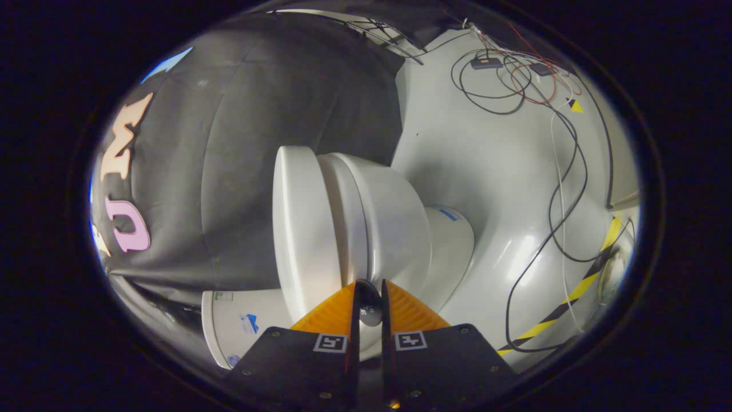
<question>How much distance separates the camera from the tank seen at column 240, row 320? I need it in inches. Roughly is fine. Answer in a sentence.</question>
<answer>In this image, the depth of the tank seen at column 240, row 320 is roughly 12 inches.</answer>
<question>How far from the camera would you say the toilet lid seen at column 297, row 223 is? I need it in inches. Roughly is fine. Answer in a sentence.</question>
<answer>From the lens, the toilet lid seen at column 297, row 223 is about 5 inches away.</answer>
<question>For the surface at column 361, row 72 and the pale glossy floor seen at column 486, row 171, which is farther from the camera? Answer in a sentence.</question>
<answer>In this photo, of the surface at column 361, row 72 and the pale glossy floor seen at column 486, row 171, the more distant one is the surface at column 361, row 72.</answer>
<question>Please estimate how far the tank seen at column 240, row 320 lies from the toilet lid seen at column 297, row 223. I need it in inches. Roughly is fine. Answer in a sentence.</question>
<answer>The distance of the tank seen at column 240, row 320 from the toilet lid seen at column 297, row 223 is about 17 inches.</answer>
<question>Compute the norm of the vector from the pale glossy floor seen at column 486, row 171 to the surface at column 347, row 153. I need it in inches. Roughly is fine. Answer in a sentence.</question>
<answer>distance from the pale glossy floor seen at column 486, row 171 to the surface at column 347, row 153 is roughly 17 inches</answer>
<question>Give me the range from the camera to the surface at column 400, row 150. I need it in inches. Roughly is fine. Answer in a sentence.</question>
<answer>The range from the camera to the surface at column 400, row 150 is 26 inches.</answer>
